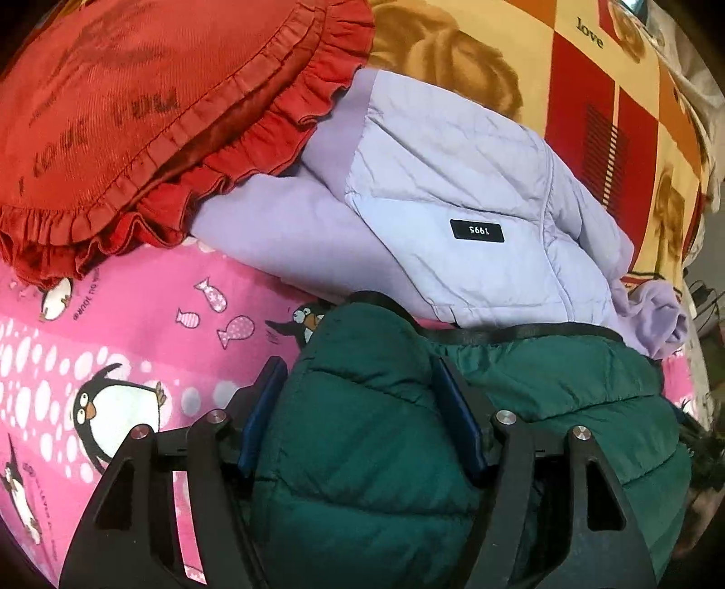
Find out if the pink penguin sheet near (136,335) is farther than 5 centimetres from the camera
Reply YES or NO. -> YES
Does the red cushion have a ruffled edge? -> Yes, it does
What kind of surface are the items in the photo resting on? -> A patterned bed sheet
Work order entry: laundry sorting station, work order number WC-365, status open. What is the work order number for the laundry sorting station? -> The work order number is WC-365.
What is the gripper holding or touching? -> A dark green quilted garment
